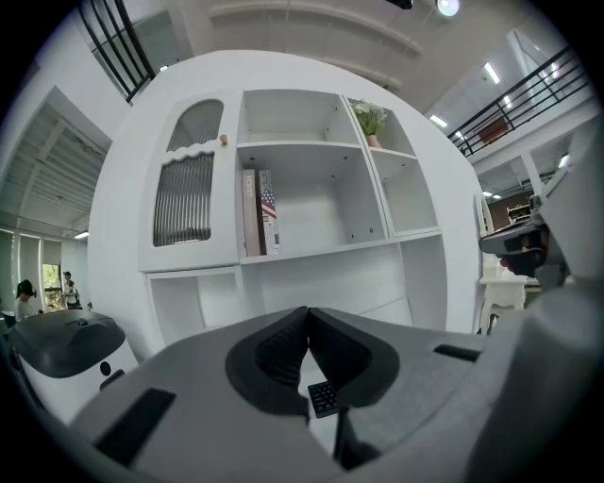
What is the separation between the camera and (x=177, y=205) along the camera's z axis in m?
0.285

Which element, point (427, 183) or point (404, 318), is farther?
point (404, 318)

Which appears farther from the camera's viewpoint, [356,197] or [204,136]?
[356,197]

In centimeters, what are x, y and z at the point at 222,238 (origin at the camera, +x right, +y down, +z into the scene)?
(-18.2, -0.3, 28.9)

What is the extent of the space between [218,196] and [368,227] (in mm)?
440

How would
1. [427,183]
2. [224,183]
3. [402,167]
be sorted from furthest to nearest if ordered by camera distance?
[402,167]
[427,183]
[224,183]

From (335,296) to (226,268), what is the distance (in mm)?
442

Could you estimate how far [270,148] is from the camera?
0.365 metres

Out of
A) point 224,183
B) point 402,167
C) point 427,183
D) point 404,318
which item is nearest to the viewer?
point 224,183

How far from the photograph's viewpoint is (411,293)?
1.936 ft

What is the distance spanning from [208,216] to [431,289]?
0.835 m

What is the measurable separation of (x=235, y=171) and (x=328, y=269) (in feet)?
1.566

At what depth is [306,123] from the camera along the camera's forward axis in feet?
1.894

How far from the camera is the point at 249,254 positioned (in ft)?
1.220

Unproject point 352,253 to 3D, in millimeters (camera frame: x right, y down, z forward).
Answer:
(208, 59, 599)

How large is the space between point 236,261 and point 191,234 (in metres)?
0.133

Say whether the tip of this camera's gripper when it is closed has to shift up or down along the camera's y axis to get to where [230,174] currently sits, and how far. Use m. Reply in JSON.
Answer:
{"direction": "up", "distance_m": 0.216}

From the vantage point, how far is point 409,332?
57 millimetres

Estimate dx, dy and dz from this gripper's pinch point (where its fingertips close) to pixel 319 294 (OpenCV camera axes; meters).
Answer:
(0.052, 0.170, 0.443)

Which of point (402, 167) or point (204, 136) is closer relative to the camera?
point (204, 136)

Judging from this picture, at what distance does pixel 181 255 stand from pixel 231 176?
0.221 metres

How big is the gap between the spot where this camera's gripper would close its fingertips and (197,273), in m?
0.305

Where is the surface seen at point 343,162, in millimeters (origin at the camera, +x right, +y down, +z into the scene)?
(142, -285, 479)

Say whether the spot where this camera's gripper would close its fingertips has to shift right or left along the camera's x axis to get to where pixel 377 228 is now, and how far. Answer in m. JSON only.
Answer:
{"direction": "right", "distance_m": 0.211}

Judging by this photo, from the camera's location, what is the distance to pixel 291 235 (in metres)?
0.566

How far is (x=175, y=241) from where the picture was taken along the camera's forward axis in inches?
10.77

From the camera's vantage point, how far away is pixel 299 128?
608mm
